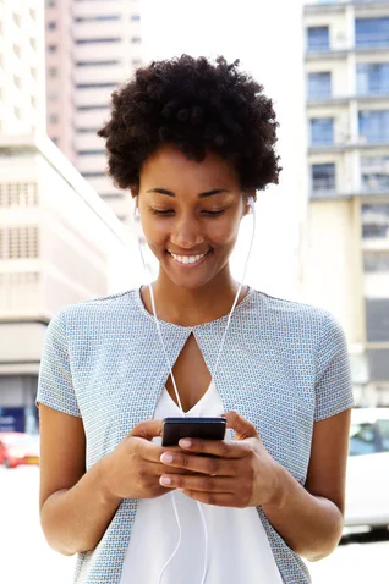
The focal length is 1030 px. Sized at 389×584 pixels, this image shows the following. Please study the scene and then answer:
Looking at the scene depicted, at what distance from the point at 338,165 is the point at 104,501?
162 ft

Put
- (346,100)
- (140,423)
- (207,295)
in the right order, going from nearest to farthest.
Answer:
(140,423), (207,295), (346,100)

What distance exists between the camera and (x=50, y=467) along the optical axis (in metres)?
1.49

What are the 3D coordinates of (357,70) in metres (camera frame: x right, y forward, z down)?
(7.81, 49.64, -10.62)

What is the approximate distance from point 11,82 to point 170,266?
58385 millimetres

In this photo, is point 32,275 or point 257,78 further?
point 32,275

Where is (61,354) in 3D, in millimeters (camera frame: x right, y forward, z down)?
(-198, 1539, 94)

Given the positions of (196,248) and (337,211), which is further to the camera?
(337,211)

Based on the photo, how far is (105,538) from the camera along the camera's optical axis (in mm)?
1408

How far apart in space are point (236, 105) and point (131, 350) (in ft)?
1.27

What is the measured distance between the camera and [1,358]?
176 feet

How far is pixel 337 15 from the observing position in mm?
50024

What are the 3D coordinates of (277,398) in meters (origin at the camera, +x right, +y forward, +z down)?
(0.12, 1.48, 0.15)

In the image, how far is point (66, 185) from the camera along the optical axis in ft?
194

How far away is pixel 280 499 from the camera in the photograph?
4.42 ft

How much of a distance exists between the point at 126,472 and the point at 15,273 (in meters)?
52.1

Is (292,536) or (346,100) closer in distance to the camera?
(292,536)

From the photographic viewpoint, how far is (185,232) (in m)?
1.45

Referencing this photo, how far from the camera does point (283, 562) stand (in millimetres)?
1419

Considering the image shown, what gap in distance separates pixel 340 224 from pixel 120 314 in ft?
162

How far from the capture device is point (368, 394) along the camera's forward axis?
4684 centimetres

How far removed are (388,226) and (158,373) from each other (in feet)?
162

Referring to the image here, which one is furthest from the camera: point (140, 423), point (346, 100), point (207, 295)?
point (346, 100)
